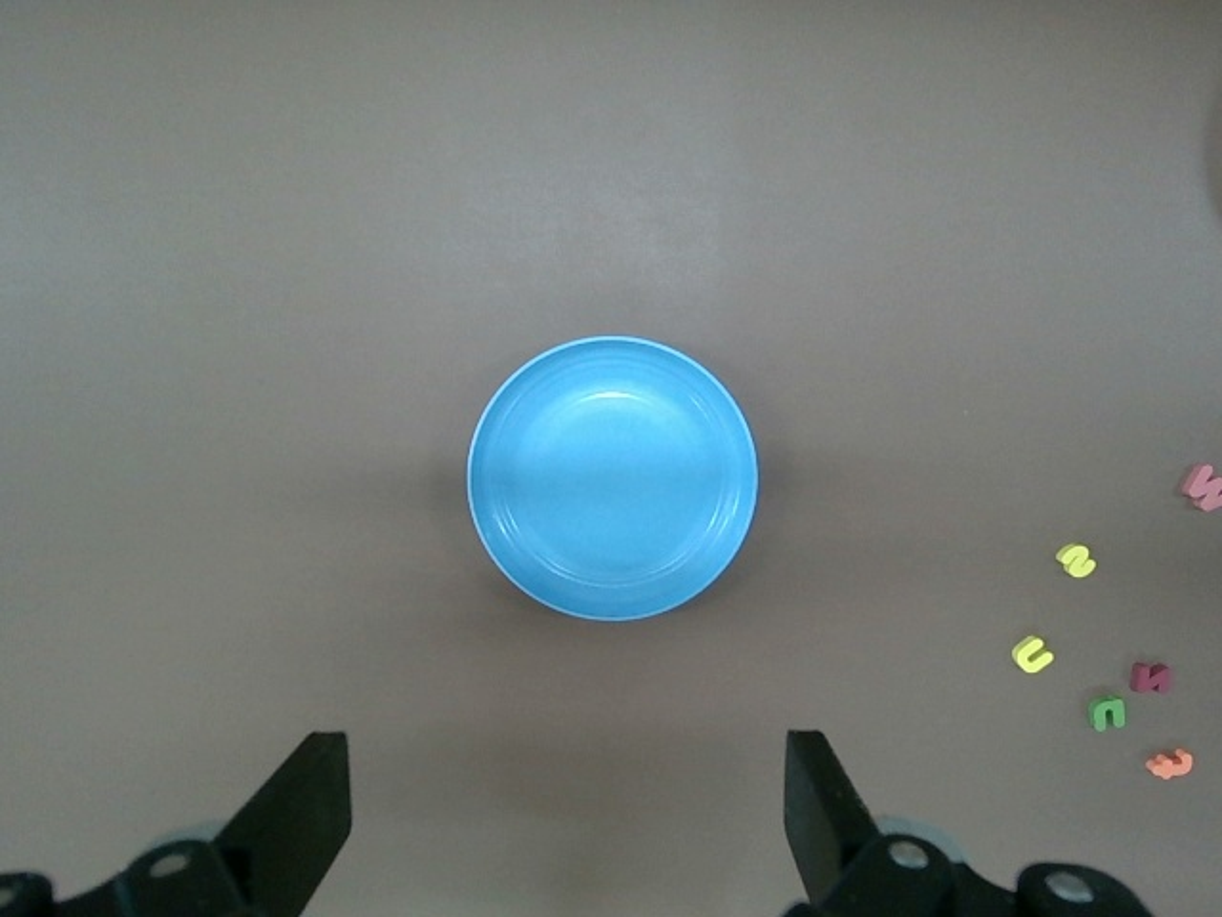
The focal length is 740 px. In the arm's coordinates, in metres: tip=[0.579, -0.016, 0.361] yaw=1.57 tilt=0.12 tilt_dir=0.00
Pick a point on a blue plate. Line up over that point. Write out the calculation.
Blue plate: pixel (613, 476)
Spot straight below the gripper: (602, 448)
Error right in the picture ≈ 0.008 m
Error up in the picture ≈ -0.021 m
Picture right, in the arm's axes = (cos(yaw), sin(yaw)) = (cos(1.57), sin(1.57)) = (0.001, 1.000)
Picture up, in the arm's axes = (-sin(yaw), cos(yaw)) = (-1.000, 0.001)
Move = error right * picture right + error up * picture up = 0.008 * (0.001, 1.000) + (-0.021) * (-1.000, 0.001) = (0.021, 0.008) m
Target = tip + move = (0.579, -0.016) + (0.021, 0.008) = (0.600, -0.008) m
Length of the move = sqrt(0.021^2 + 0.008^2) = 0.022 m
Already lined up (within 0.02 m)? 0.022 >= 0.02, so no
